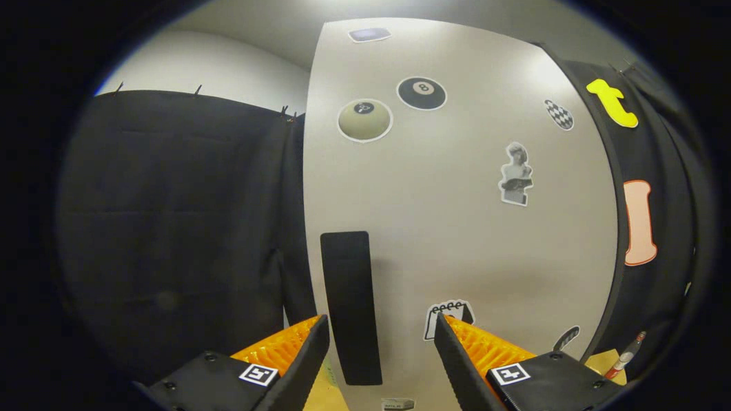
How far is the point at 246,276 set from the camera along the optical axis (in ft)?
2.431

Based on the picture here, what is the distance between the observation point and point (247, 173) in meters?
0.847

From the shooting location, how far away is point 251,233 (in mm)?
798

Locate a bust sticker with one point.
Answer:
(516, 174)

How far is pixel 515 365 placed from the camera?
53 mm

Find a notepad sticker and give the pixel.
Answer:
(433, 323)

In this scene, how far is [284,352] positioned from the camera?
3.36 inches

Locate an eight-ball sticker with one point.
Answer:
[421, 93]

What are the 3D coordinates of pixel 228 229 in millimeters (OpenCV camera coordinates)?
(-527, 88, 747)

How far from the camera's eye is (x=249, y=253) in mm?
772

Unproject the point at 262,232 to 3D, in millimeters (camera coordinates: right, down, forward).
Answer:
(-405, 109, 811)

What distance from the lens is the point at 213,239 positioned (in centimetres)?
69.8

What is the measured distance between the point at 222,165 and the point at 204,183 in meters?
0.114

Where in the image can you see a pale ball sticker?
(365,120)

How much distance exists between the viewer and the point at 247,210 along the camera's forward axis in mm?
812
